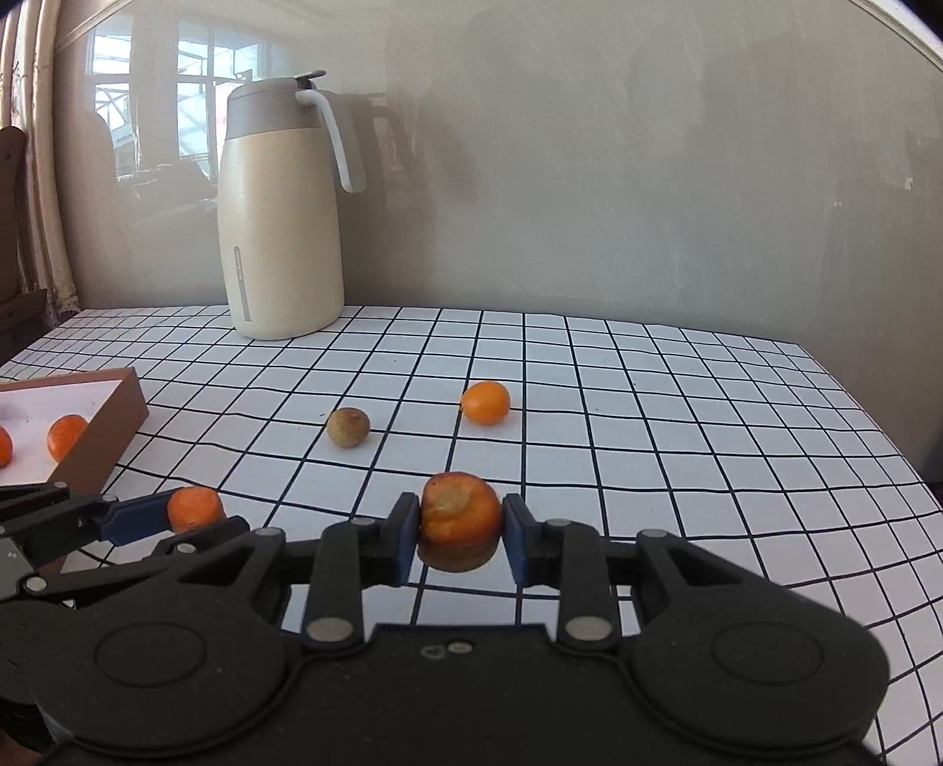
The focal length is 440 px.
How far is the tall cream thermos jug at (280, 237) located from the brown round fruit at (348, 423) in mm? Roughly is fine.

222 millimetres.

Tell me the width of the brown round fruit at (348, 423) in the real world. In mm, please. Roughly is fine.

28 millimetres.

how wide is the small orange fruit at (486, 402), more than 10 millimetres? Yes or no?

Yes.

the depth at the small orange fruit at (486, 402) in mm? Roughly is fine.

297 millimetres.

